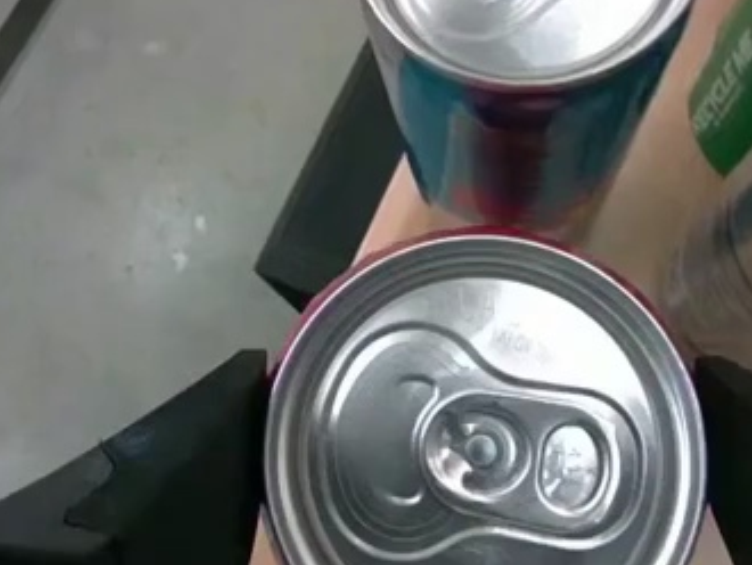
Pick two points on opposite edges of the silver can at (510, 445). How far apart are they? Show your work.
Actual size ≈ 4.9 cm
Edges: (267, 443), (702, 448)
Size in the image = sqrt((702 - 267)^2 + (448 - 443)^2) = 435 px
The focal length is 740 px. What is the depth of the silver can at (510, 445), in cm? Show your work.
Distance = focal length * actual size / size in the image = 740 * 4.9 / 435 = 8.3 cm
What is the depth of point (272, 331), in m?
1.239
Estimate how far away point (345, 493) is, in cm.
8.3
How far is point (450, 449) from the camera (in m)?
0.083
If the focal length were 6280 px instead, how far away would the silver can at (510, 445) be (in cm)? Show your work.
Distance = focal length * actual size / size in the image = 6280 * 4.9 / 435 = 70.7 cm
